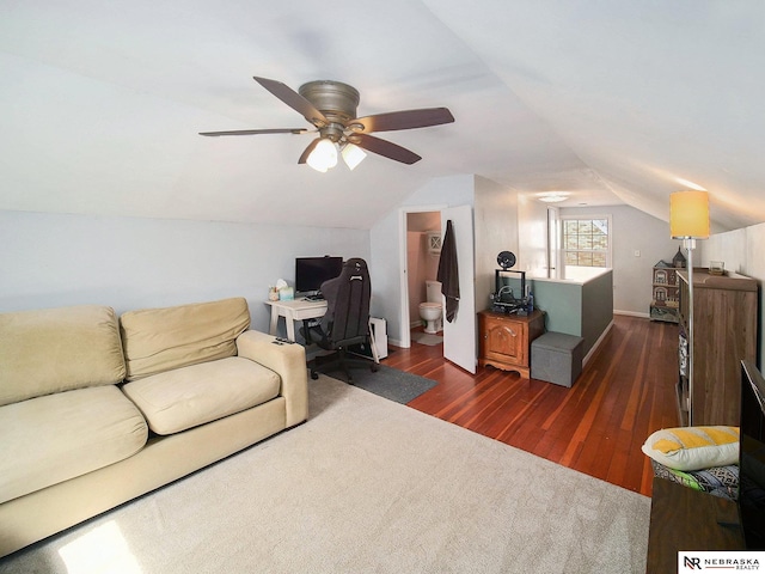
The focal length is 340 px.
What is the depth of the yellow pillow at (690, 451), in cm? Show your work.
Opposite edges: (641, 450), (739, 447)
True size ≈ 39.8 cm
Size in the image = √((739 - 641)² + (450 - 447)²) = 98 px
Depth = focal length × true size / size in the image = 340 × 39.8 / 98 = 138.1 cm
